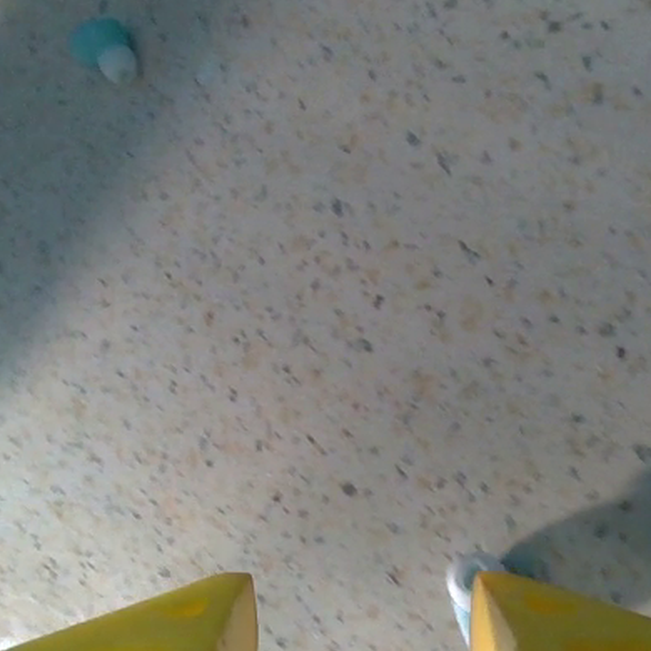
Relative to the gripper's current aim, how far over and up or down is the tiny pale blue earbud at pixel column 100, row 44? -> left 8.6 cm, up 7.2 cm
what's the forward distance to the tiny pale blue earbud at pixel column 100, row 44 from the fingertips along the tool axis -> about 17.1 cm
